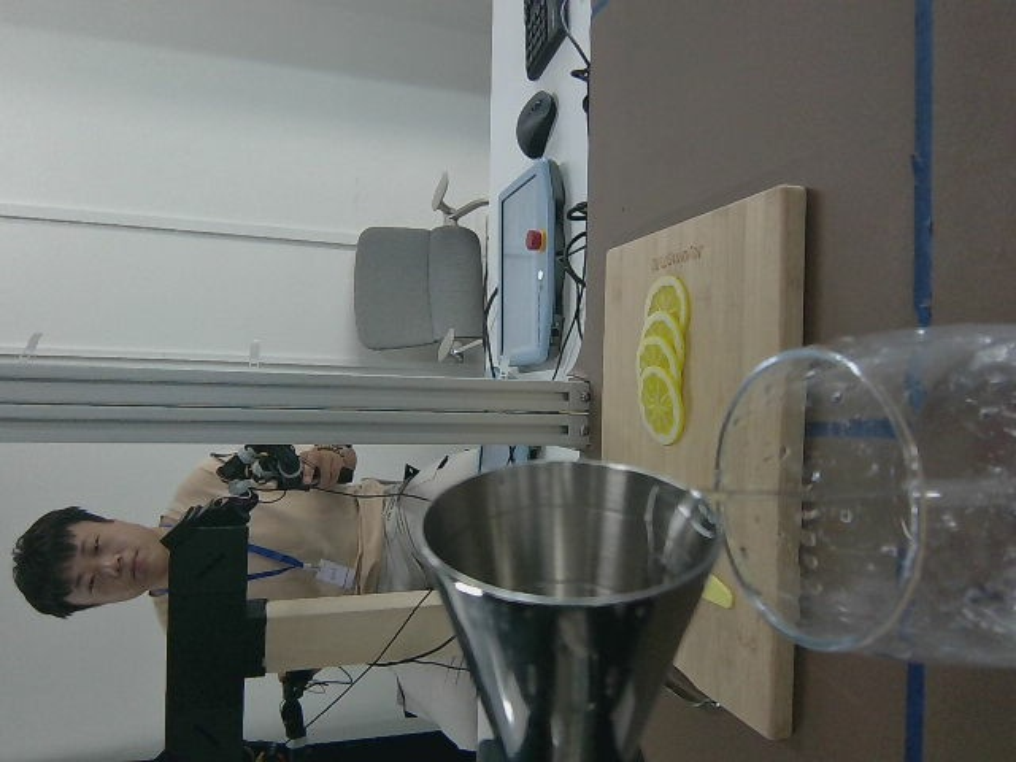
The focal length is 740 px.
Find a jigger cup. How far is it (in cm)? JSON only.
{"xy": [559, 631], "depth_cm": 17.0}
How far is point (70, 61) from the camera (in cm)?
231.8
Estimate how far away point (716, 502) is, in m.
0.21
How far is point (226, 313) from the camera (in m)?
2.45
